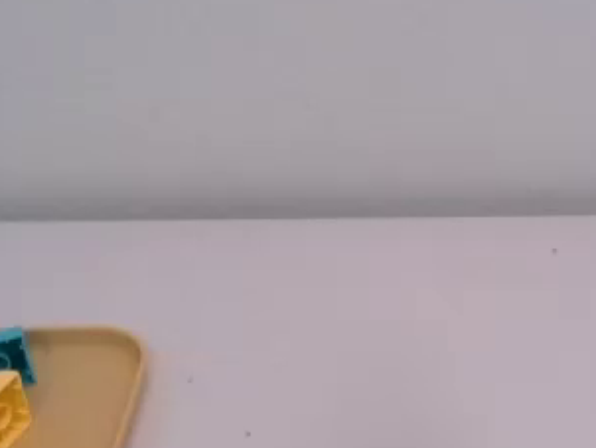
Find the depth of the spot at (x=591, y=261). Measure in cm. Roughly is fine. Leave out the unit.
50

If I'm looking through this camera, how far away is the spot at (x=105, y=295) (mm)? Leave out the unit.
494

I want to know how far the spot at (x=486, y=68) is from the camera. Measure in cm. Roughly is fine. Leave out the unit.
54

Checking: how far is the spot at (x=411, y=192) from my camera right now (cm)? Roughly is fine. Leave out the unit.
58

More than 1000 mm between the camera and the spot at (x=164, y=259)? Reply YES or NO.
NO

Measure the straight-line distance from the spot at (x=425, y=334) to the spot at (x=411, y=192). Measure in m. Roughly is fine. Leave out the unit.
0.17

